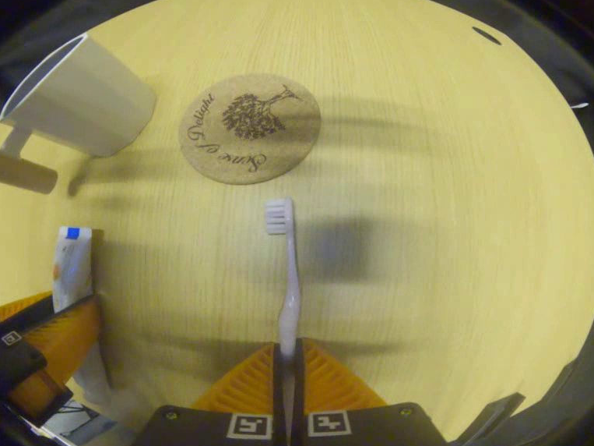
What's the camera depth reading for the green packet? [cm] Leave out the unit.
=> green packet not visible
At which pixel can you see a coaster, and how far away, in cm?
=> x=251, y=129, 15.2 centimetres
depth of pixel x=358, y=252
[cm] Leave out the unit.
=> 14.3
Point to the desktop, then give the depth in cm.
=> x=449, y=231, 14.4 centimetres
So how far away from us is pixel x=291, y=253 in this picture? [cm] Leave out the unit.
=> 14.2
